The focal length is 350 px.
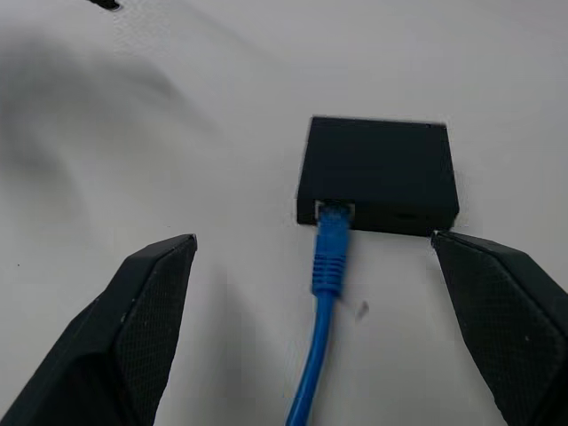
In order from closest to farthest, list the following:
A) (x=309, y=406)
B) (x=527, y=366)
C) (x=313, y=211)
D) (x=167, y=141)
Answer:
(x=527, y=366) < (x=309, y=406) < (x=313, y=211) < (x=167, y=141)

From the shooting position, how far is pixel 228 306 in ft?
0.432

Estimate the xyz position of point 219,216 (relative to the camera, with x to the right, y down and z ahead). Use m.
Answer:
(-0.027, 0.001, 0.157)

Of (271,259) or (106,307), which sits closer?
(106,307)

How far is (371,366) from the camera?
0.117 meters

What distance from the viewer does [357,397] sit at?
111 millimetres

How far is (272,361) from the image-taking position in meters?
0.119

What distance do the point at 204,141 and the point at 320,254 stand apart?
9.8cm

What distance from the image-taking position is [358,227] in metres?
0.144

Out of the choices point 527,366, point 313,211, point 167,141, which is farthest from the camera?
point 167,141

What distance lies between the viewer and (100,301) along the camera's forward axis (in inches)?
2.52

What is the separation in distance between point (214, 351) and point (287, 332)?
2.6 centimetres

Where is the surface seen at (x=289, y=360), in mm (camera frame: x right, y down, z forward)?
(3, 50, 120)

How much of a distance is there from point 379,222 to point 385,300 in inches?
1.18

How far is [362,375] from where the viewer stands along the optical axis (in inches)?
4.53

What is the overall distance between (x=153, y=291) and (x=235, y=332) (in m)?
0.062

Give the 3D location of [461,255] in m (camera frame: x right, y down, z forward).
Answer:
(0.045, 0.010, 0.086)

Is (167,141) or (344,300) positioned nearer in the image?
(344,300)

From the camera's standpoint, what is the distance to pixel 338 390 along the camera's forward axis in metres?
0.113

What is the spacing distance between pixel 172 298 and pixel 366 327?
7.4 cm

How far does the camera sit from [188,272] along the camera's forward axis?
0.096 metres

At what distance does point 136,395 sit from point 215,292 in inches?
2.88

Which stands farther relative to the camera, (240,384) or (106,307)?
(240,384)
